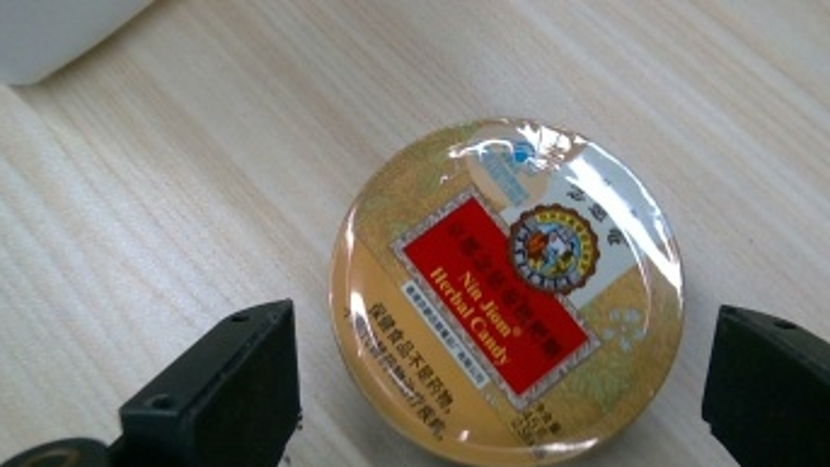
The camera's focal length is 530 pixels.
Measured side to side, is the round candy tin seen at (504, 296) larger than 10 centimeters? Return a boolean.

False

